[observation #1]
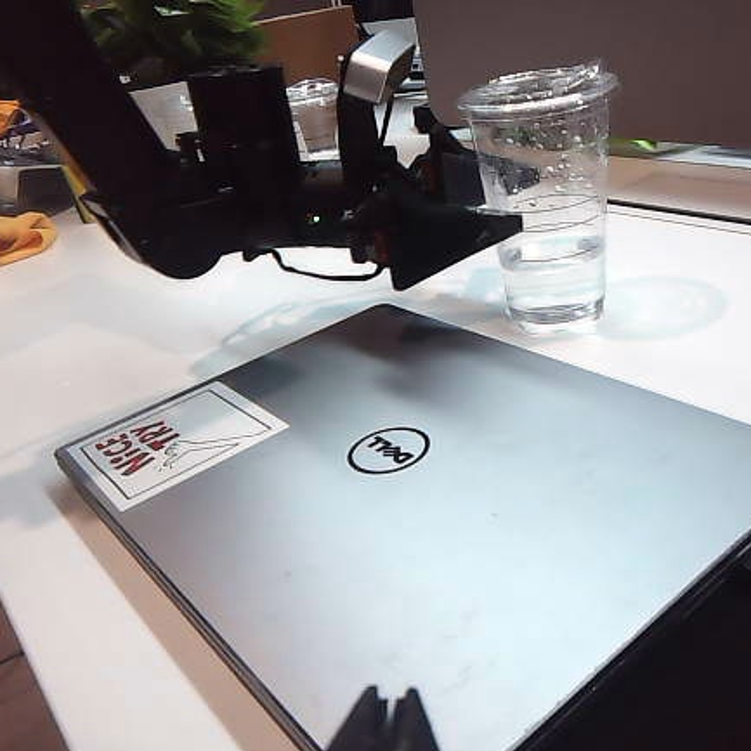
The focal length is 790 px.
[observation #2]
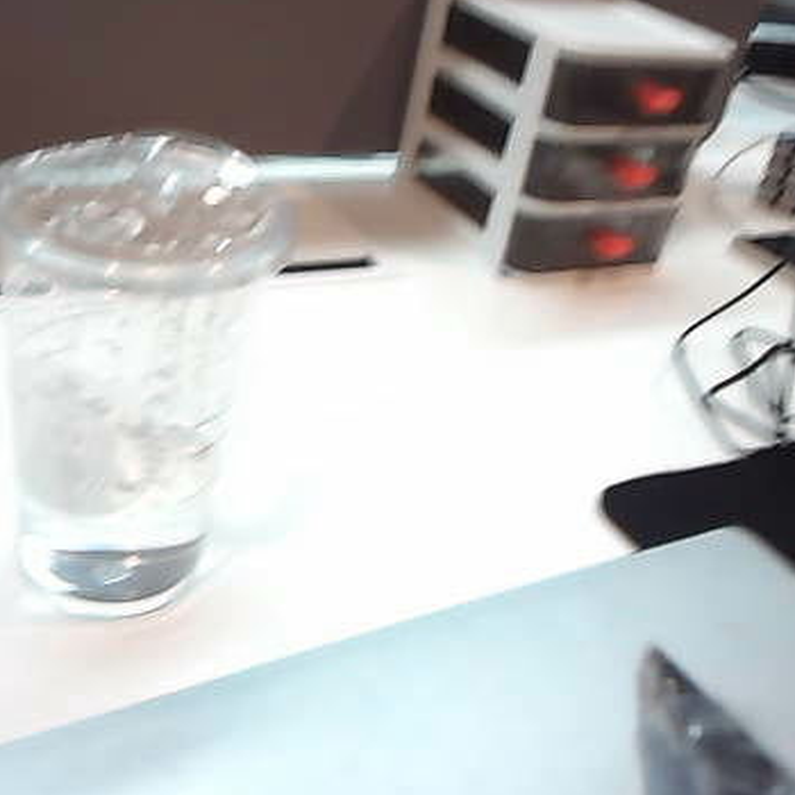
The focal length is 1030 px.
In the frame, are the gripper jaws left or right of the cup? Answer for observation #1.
left
